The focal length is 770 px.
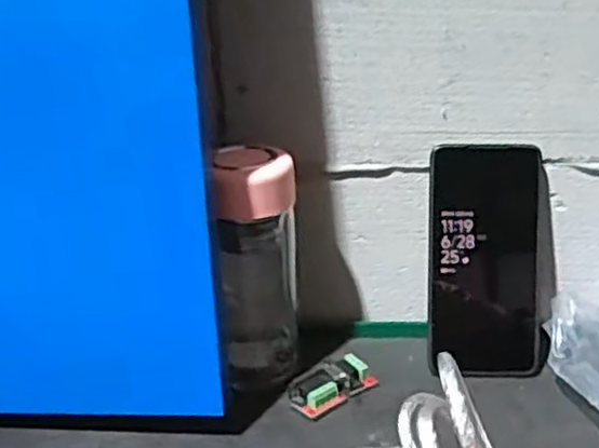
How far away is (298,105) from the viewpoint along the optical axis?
0.534 m

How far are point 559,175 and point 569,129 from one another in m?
0.035

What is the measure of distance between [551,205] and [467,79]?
4.50 inches

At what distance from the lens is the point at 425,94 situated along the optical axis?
1.712ft

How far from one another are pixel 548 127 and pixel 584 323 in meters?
0.143

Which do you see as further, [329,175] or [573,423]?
[329,175]

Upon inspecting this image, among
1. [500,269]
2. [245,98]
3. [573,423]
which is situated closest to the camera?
[573,423]

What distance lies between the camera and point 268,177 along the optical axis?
468mm

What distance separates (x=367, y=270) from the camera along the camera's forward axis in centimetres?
57.9

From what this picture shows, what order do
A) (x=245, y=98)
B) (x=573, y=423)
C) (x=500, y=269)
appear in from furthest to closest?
(x=500, y=269), (x=245, y=98), (x=573, y=423)

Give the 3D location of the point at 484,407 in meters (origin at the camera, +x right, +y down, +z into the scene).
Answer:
(0.122, 0.121, 0.498)

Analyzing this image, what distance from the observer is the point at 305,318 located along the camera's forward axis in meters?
0.573

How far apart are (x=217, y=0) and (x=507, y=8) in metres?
0.193

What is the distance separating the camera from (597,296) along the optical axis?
573 millimetres

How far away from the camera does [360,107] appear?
0.528 metres

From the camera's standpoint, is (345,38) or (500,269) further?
(500,269)

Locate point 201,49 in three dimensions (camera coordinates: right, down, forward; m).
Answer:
(-0.052, -0.093, 0.411)

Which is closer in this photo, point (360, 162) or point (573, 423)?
point (573, 423)

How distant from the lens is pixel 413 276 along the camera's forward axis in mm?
574

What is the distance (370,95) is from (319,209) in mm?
93

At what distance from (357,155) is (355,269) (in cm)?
9.0

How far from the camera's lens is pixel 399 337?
0.588m

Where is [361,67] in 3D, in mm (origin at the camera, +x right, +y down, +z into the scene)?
(42, -106, 517)
